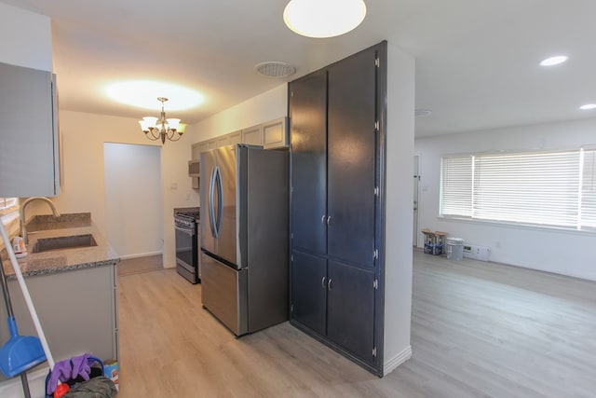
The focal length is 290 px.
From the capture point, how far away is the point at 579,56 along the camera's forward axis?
234 centimetres

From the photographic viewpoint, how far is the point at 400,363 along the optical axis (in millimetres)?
2375

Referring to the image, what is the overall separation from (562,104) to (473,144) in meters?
1.97

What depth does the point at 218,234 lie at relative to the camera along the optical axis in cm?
305

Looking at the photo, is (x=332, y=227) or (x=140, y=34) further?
(x=332, y=227)

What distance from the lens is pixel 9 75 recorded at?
5.22 ft

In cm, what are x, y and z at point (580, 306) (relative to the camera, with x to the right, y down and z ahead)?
(342, 130, 356)

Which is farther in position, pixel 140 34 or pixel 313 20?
pixel 140 34

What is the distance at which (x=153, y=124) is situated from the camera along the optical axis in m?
3.30

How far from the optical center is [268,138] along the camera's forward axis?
10.7ft

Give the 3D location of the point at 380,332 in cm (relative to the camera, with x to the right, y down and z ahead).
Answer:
(62, 100, 221)

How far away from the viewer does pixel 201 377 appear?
2236 millimetres

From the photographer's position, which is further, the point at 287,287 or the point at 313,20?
the point at 287,287

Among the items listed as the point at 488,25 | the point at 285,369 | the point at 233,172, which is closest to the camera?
the point at 488,25

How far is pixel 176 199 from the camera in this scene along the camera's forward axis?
5.16 meters

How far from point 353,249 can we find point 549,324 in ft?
8.11

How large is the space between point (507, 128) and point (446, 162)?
124cm

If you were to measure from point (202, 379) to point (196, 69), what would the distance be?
258 centimetres

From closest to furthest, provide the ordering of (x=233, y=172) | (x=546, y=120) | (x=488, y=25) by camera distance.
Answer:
(x=488, y=25) → (x=233, y=172) → (x=546, y=120)

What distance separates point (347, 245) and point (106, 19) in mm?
2302

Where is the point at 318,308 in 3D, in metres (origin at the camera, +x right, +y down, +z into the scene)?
(0.19, 1.02, 2.74)

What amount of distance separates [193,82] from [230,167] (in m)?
1.00

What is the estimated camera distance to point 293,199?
2.99 metres
